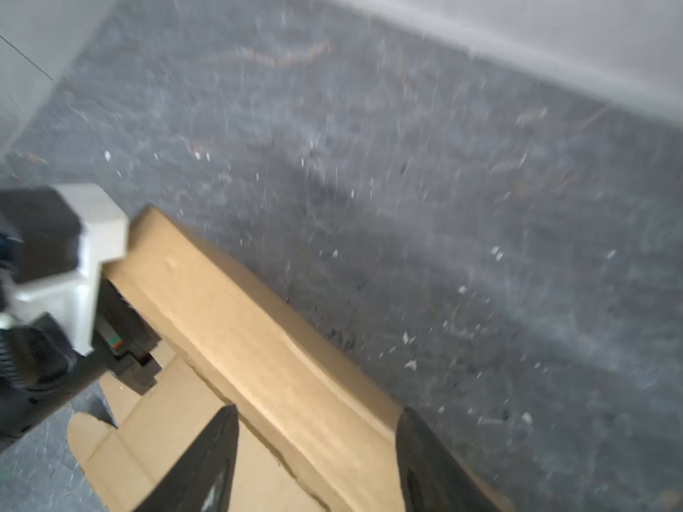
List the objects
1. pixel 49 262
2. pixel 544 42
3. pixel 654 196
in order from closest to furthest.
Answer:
pixel 49 262 < pixel 654 196 < pixel 544 42

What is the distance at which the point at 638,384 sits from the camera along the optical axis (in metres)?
0.29

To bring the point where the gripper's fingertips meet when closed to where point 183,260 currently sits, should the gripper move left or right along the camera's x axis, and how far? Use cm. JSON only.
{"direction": "left", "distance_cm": 8.1}

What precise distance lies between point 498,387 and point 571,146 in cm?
25.9

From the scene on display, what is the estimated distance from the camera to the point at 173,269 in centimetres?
15.5

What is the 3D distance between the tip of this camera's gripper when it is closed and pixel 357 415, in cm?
5.5

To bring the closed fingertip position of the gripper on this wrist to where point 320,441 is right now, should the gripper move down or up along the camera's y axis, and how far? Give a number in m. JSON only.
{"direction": "down", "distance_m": 0.033}

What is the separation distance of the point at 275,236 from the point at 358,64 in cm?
23.6

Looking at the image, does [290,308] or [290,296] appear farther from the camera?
[290,296]

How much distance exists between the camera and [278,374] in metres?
0.14

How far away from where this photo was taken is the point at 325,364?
153 mm

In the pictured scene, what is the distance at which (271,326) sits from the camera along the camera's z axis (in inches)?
5.94

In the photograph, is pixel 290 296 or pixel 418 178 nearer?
pixel 290 296

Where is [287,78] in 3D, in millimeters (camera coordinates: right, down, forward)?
(-72, -218, 374)

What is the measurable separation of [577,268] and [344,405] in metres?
0.30

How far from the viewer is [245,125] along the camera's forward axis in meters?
0.36

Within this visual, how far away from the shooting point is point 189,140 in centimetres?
36.0

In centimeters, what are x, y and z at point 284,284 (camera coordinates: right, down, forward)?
(-6.6, 3.0, 31.8)

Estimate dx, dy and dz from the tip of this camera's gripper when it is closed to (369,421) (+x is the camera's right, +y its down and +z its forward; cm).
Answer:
(2.2, 2.5, 4.8)

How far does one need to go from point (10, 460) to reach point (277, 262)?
353 mm

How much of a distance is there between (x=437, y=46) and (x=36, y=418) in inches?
20.04

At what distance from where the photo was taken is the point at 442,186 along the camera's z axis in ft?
1.10

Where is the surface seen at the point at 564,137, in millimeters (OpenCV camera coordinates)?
(247, -124, 345)

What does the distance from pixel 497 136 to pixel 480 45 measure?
120 mm

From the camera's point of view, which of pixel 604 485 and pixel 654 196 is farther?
pixel 654 196

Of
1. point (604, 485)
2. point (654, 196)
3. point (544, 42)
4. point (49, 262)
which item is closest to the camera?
point (49, 262)

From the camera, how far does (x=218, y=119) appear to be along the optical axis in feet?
1.20
